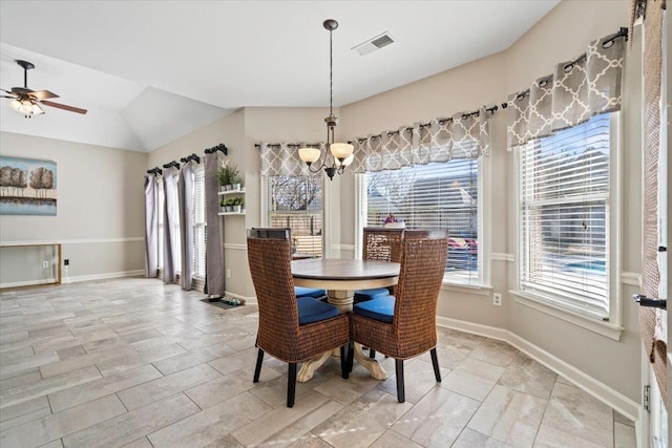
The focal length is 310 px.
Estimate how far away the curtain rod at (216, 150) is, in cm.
472.7
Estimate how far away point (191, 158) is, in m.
5.30
